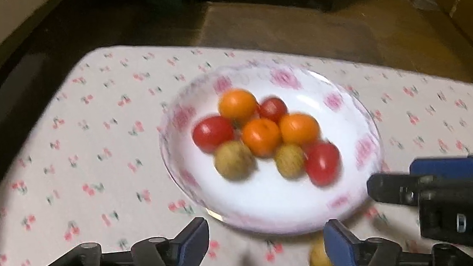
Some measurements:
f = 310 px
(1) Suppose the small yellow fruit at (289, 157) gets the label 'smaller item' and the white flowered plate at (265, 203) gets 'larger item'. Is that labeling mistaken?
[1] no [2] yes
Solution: [1] no
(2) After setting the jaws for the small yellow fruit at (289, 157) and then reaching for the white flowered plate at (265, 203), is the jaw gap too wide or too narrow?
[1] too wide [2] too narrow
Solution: [2] too narrow
